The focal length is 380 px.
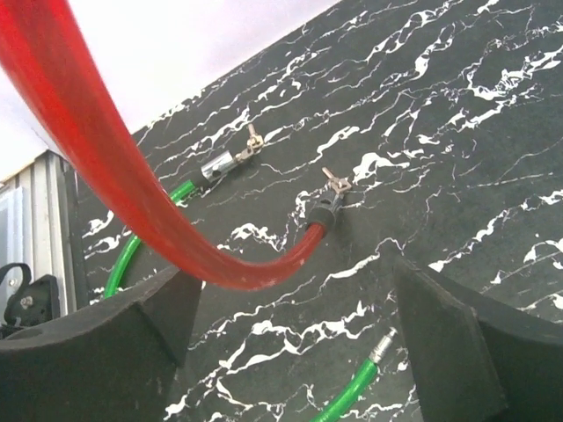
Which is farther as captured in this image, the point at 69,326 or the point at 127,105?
the point at 127,105

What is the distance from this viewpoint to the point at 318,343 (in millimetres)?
334

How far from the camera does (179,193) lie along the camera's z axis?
1.529ft

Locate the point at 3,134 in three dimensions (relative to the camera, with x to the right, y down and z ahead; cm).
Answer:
(-39.9, -11.1, 56.7)

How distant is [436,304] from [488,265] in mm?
242

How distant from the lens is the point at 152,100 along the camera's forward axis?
1.907ft

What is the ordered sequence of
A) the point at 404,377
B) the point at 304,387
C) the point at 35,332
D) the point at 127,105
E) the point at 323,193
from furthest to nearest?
the point at 127,105
the point at 323,193
the point at 304,387
the point at 404,377
the point at 35,332

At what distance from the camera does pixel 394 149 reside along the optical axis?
15.35 inches

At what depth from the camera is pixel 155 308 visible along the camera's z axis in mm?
107

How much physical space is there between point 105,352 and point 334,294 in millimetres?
281

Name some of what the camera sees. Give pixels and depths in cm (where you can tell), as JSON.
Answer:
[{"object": "red cable", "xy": [105, 168]}, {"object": "small key", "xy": [336, 181], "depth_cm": 39.8}]

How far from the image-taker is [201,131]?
0.514 metres

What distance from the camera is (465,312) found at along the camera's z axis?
0.088m

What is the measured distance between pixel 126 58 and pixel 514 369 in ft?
1.941

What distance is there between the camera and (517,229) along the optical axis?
31.1cm

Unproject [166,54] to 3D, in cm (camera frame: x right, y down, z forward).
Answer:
(-16.4, -22.5, 55.9)

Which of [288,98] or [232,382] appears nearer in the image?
[232,382]
